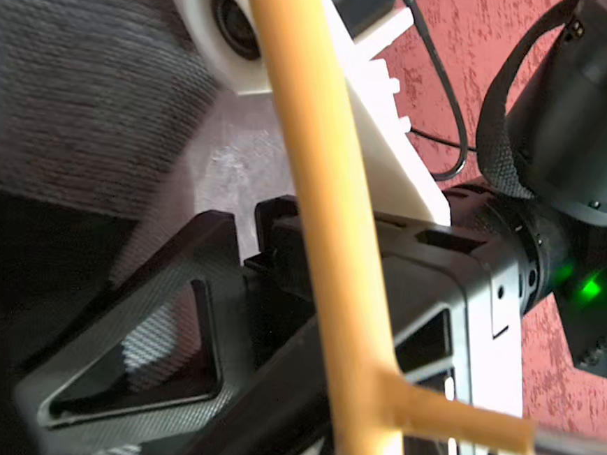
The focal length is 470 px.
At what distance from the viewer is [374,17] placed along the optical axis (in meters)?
0.12

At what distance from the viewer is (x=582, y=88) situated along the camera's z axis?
132 mm

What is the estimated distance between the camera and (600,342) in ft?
0.56

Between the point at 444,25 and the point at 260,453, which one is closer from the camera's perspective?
the point at 260,453

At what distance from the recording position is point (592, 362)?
0.18 metres

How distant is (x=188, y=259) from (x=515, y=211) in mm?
111

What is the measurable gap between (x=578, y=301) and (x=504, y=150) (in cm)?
7.1

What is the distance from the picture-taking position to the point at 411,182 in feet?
0.38

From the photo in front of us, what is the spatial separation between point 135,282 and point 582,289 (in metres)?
0.16

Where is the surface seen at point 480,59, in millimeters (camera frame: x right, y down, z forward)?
(244, -217, 598)

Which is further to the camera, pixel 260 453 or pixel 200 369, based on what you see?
pixel 200 369

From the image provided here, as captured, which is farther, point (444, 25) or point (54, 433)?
point (444, 25)

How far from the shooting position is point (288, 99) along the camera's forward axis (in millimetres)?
55

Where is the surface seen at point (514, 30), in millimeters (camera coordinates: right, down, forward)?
(286, -250, 577)

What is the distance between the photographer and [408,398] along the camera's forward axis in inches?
2.52

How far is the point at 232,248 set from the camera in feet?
0.51

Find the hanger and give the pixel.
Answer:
(293,61)

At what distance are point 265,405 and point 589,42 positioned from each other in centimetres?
13.0
